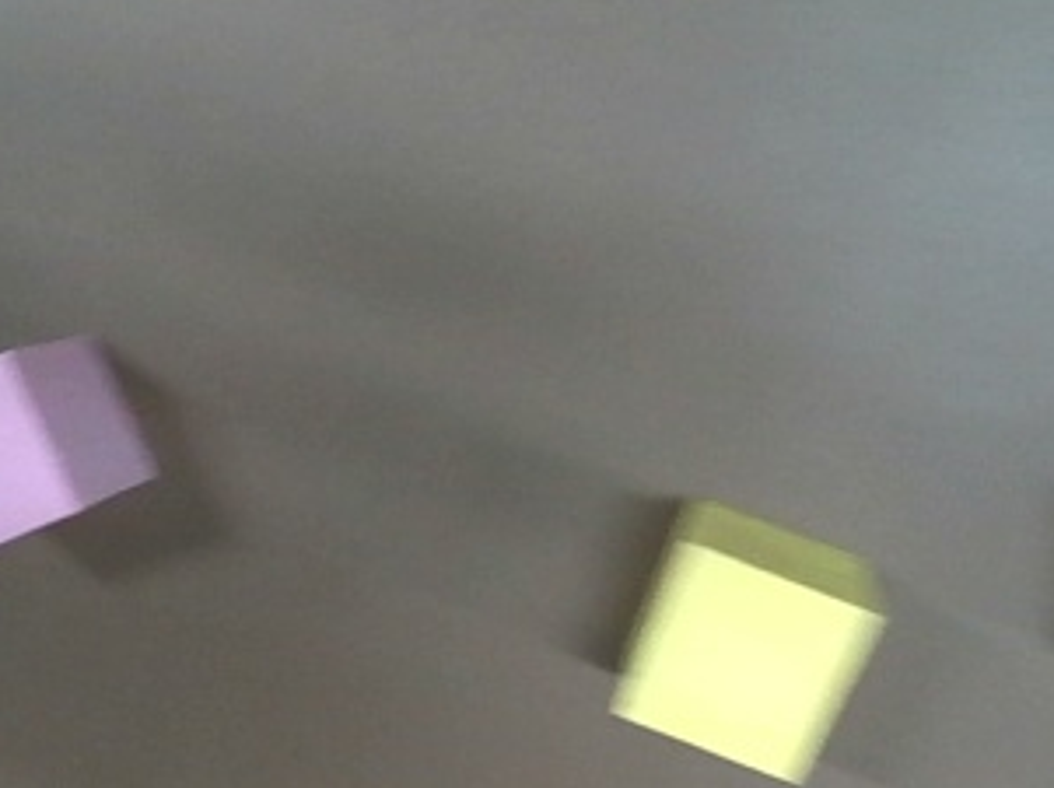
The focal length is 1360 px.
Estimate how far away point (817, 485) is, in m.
0.46
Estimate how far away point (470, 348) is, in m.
0.48
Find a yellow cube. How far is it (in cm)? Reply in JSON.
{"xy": [761, 621], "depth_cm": 41.9}
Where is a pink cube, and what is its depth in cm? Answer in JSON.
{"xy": [22, 439], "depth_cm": 46.0}
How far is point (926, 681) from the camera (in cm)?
47.1
